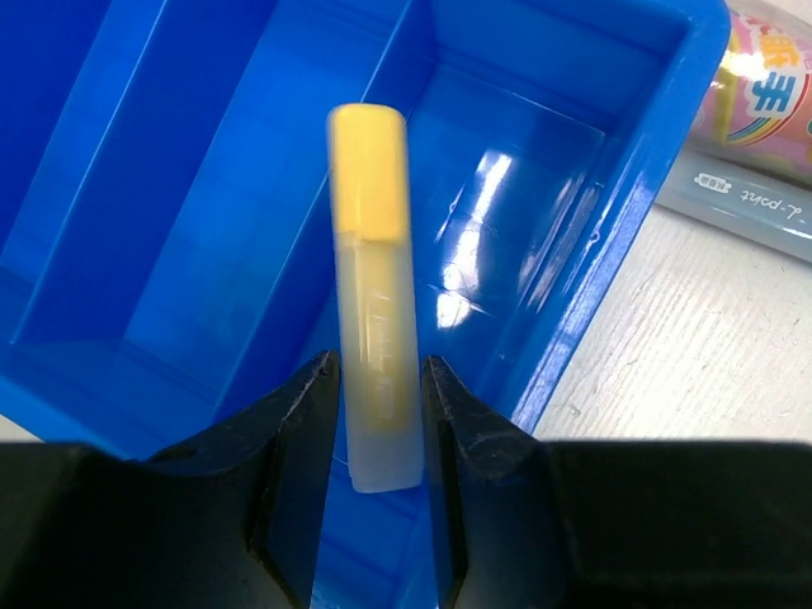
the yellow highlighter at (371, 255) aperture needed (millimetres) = 23
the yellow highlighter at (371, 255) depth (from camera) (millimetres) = 145
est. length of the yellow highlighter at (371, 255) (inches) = 4.5
